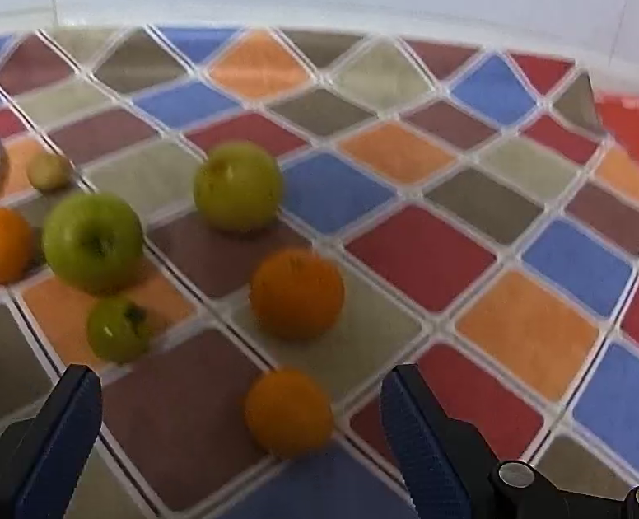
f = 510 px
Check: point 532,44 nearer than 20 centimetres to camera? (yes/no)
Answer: no
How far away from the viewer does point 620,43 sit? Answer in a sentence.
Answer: The depth is 46.0 centimetres.
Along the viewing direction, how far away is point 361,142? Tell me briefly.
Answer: Somewhere near 36.5 centimetres.
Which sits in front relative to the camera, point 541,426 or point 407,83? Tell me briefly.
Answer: Should be point 541,426.
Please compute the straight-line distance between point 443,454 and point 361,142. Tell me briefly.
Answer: About 30.5 centimetres, straight-line.
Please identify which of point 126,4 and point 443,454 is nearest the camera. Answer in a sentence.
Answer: Point 443,454 sits closer.
